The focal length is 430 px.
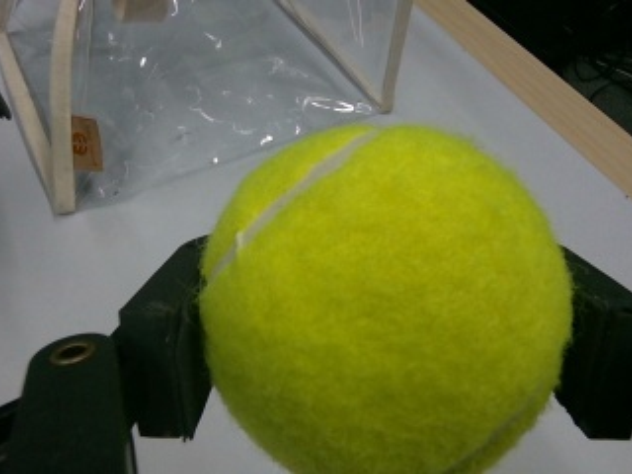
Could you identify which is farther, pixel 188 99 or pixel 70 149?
pixel 188 99

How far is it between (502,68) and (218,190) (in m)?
0.323

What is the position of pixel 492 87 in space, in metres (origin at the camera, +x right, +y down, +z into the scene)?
(0.159, -0.134, 0.379)

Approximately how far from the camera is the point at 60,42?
24.0 centimetres

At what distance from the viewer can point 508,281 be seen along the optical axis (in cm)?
6.1

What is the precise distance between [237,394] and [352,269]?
0.092 ft

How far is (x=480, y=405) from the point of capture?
0.060 meters

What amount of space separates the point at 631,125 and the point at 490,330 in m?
1.696

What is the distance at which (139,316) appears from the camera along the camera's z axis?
0.222 ft

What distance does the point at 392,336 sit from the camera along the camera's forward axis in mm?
59

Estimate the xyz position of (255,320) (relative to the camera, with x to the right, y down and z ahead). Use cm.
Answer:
(-0.9, 1.2, 6.4)

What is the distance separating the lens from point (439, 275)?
5.9 cm

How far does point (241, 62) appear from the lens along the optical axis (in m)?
0.366

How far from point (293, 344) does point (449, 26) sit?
495 mm

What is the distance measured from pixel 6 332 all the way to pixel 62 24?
167 millimetres

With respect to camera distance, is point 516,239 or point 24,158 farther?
point 24,158

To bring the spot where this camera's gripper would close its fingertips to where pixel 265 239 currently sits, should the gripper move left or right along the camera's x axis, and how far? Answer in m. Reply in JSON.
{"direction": "left", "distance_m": 0.021}

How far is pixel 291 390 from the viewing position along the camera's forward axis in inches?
2.45

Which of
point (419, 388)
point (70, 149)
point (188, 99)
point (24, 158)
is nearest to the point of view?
point (419, 388)

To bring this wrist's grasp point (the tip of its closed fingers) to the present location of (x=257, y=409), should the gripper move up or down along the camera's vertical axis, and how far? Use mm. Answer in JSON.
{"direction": "down", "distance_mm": 20}

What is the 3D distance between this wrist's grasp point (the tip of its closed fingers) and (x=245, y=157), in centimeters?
21.4

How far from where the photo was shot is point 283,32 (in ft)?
1.300

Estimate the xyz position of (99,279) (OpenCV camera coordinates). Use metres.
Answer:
(-0.122, 0.024, 0.247)

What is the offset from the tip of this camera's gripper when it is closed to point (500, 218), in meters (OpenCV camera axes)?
(0.014, -0.009, -0.049)

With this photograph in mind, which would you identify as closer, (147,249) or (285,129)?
(147,249)

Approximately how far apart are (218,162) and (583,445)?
274 mm

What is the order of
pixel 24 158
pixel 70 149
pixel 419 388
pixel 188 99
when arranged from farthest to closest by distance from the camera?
pixel 188 99, pixel 24 158, pixel 70 149, pixel 419 388
